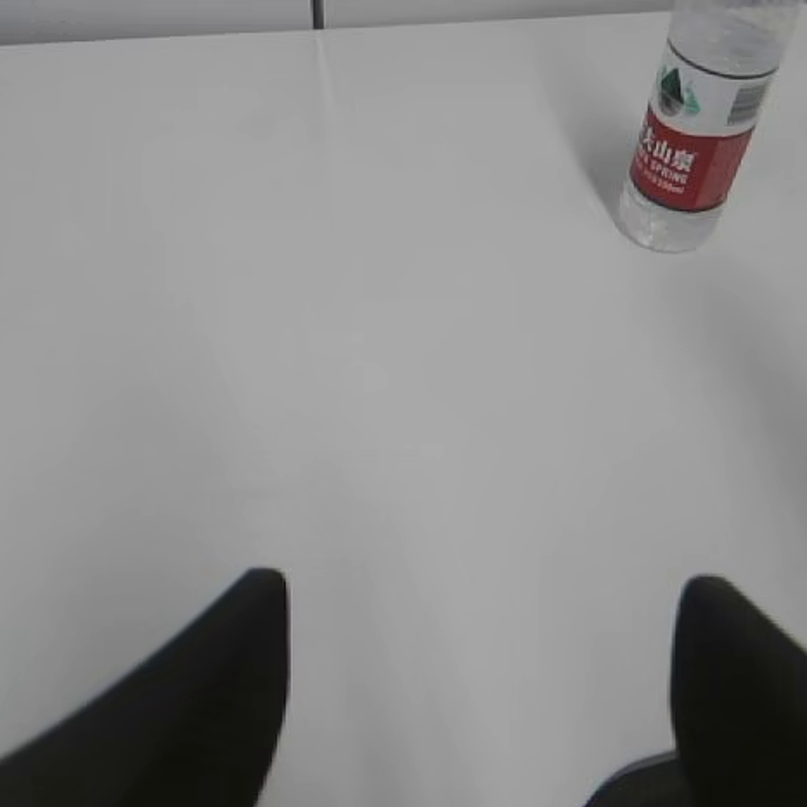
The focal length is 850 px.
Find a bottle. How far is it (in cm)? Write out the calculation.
Position in the image: (726, 44)
Edge pixels: (649, 97), (750, 133)
Size in the image = sqrt((750 - 649)**2 + (133 - 97)**2) = 107 px
Real size ~ 5.8 cm
Depth = focal length * real size / size in the image = 850 * 5.8 / 107 = 46.1 cm
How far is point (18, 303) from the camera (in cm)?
42.5
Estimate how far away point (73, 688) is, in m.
0.31
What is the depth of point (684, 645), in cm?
11.4
